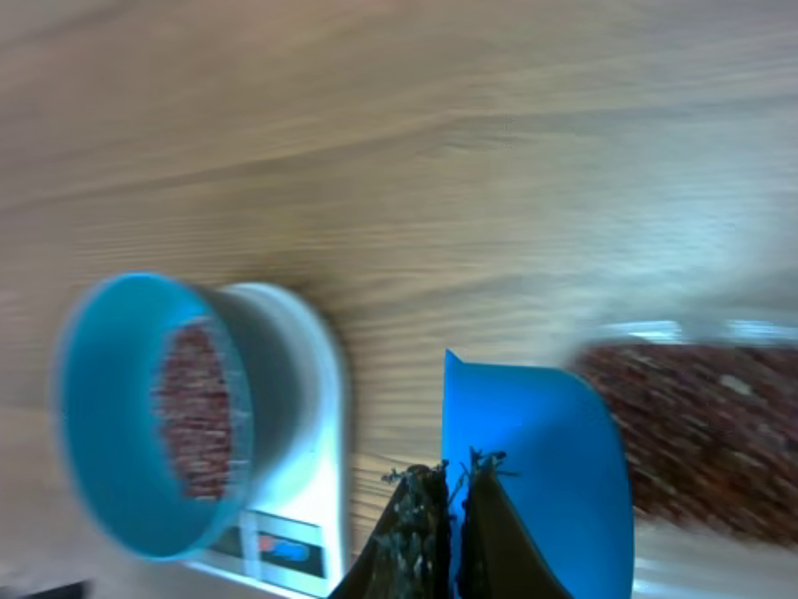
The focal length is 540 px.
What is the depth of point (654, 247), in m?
0.293
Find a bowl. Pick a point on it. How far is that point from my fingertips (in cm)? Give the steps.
Where the fingertips would meet: at (463, 495), depth ≈ 9.5 cm
Bowl: at (133, 308), depth ≈ 35.1 cm
Ahead = object depth − fingertip depth = 35.1 − 9.5 = 25.6 cm
Right of the fingertips ≈ -21.7 cm
Down from the fingertips ≈ -2.7 cm
Total distance = √(ahead² + right² + down²) = √(25.6² + (-21.7)² + (-2.7)²) = 33.7 cm
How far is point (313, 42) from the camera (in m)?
0.390
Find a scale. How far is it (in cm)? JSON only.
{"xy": [278, 551], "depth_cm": 37.9}
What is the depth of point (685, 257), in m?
0.286
